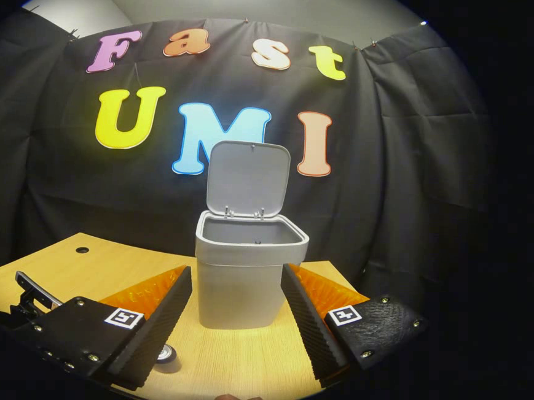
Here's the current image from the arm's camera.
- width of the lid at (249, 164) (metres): 0.20
